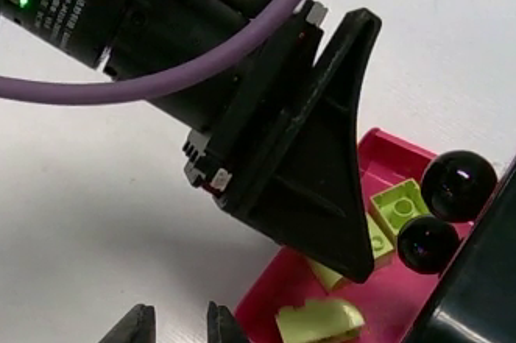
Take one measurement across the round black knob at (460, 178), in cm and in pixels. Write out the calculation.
Physical size ~ 2.9 cm
Edges: (438, 215), (476, 154)
Apparent size = sqrt((476 - 438)**2 + (215 - 154)**2) = 72 px
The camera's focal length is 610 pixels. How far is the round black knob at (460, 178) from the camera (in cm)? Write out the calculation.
Depth = focal length * physical size / apparent size = 610 * 2.9 / 72 = 24.6 cm
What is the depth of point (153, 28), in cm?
25.1
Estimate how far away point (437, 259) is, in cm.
29.9
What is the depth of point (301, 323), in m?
0.355
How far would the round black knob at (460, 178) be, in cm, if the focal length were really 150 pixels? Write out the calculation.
Depth = focal length * physical size / apparent size = 150 * 2.9 / 72 = 6.0 cm
